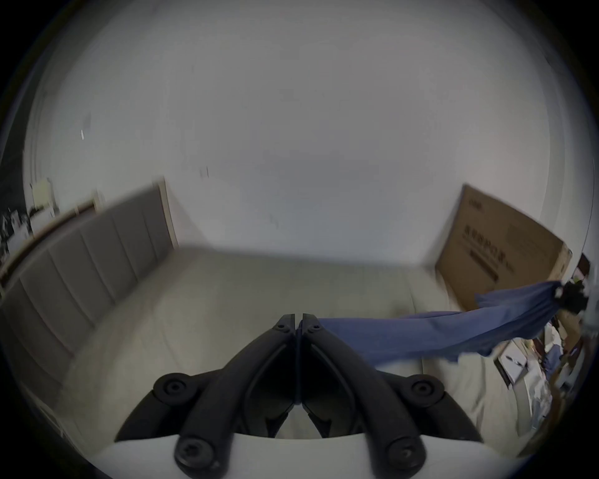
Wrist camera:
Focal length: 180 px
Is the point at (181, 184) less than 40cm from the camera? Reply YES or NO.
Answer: NO
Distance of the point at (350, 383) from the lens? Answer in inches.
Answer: about 1.9in
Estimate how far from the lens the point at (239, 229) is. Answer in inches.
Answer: about 32.2in
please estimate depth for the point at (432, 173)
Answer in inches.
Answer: about 24.3in
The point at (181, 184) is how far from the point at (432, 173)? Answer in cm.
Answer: about 118.8cm
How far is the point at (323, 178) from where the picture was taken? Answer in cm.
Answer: about 68.5cm
